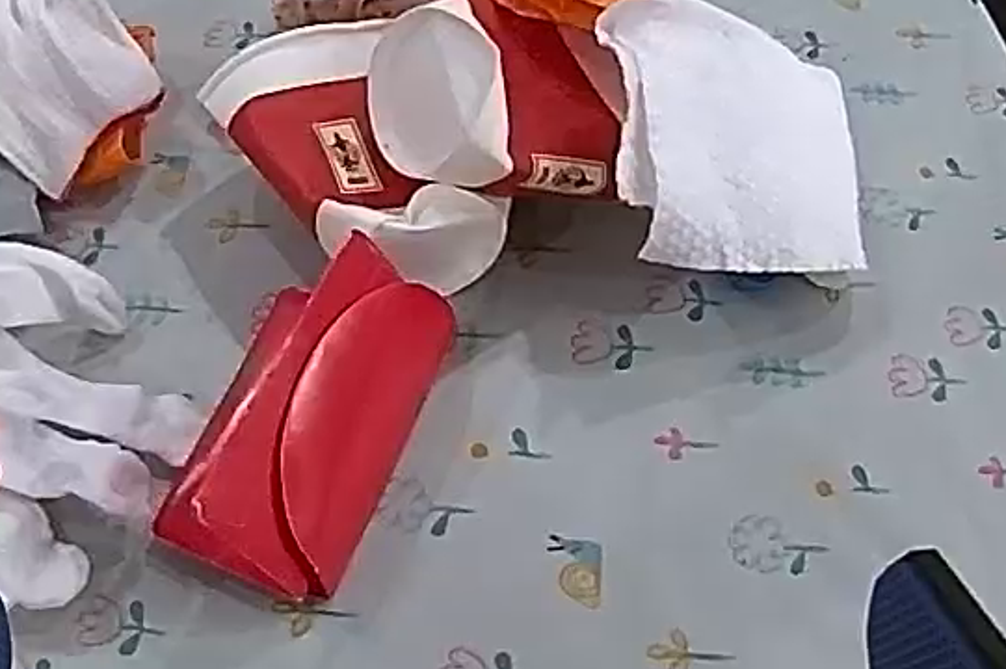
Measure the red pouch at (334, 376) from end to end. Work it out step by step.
Real size ≈ 9.1 cm
Endpoints: (234, 577), (390, 266)
Size in pixels = √((390 − 234)² + (577 − 266)²) = 348 px
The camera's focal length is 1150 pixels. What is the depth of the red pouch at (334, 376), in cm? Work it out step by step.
Depth = focal length × real size ÷ size in pixels = 1150 × 9.1 ÷ 348 = 30.1 cm
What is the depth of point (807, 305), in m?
0.34
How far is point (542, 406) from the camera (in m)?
0.32
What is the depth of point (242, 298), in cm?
35.4
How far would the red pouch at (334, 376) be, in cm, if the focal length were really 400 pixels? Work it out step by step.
Depth = focal length × real size ÷ size in pixels = 400 × 9.1 ÷ 348 = 10.5 cm
